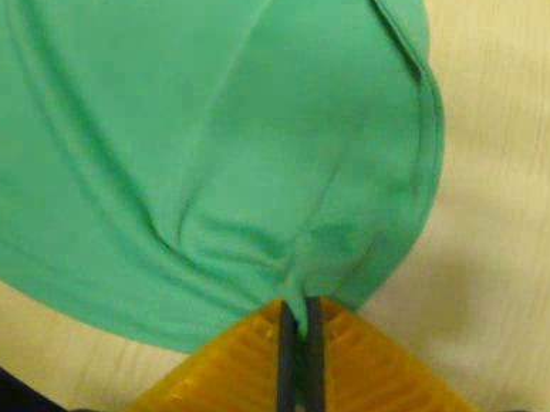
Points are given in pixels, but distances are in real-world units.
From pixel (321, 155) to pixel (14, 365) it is 16.2 cm.
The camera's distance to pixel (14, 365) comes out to 16.1 cm.
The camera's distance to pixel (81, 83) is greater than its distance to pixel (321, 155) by 2.6 cm.
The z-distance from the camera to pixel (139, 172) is 16.8 cm.
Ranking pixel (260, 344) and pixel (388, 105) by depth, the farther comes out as pixel (388, 105).
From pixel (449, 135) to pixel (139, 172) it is 11.5 cm.
